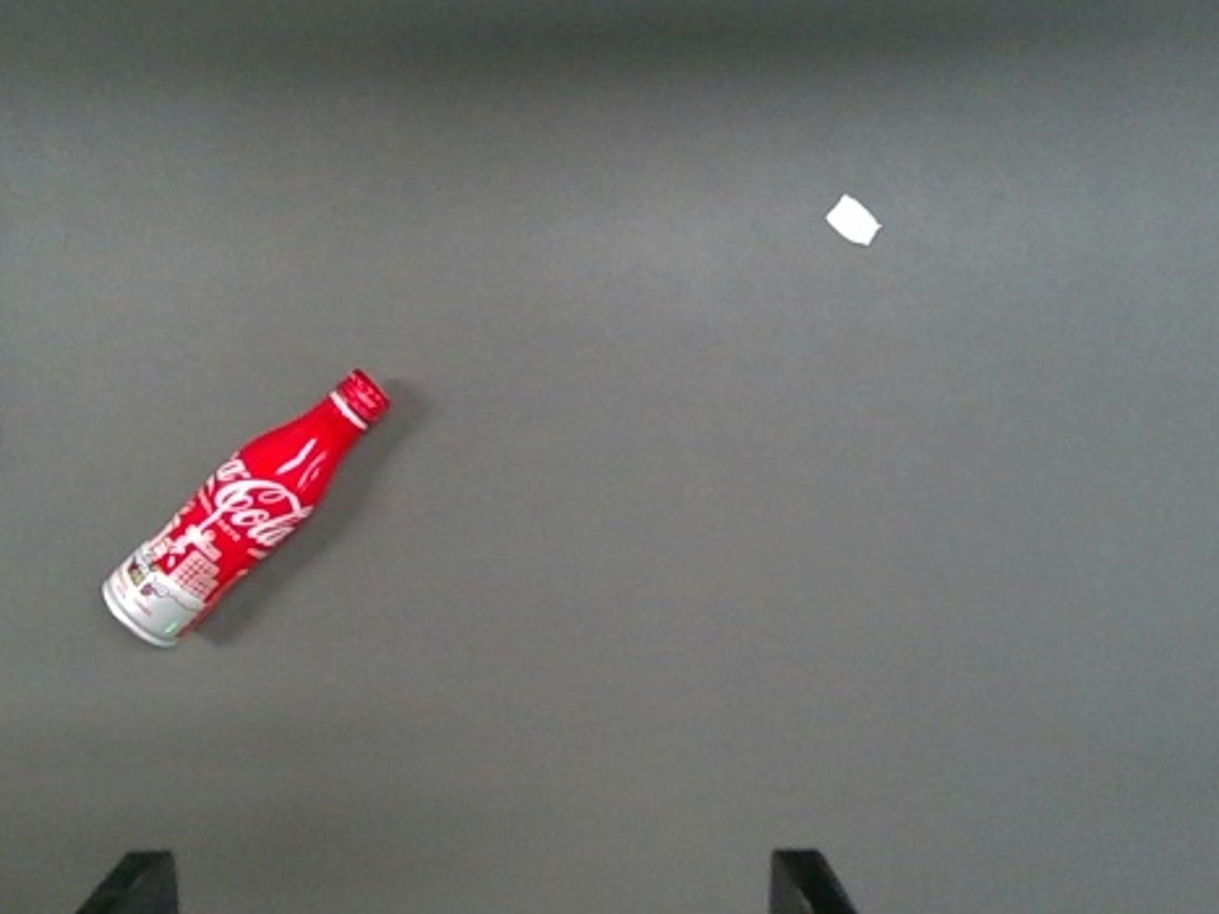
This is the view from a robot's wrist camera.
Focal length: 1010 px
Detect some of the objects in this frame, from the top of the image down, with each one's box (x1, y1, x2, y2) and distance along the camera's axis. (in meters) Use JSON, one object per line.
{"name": "white paper scrap", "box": [827, 196, 880, 245], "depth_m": 0.577}
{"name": "red Coca-Cola bottle", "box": [102, 371, 389, 648], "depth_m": 0.525}

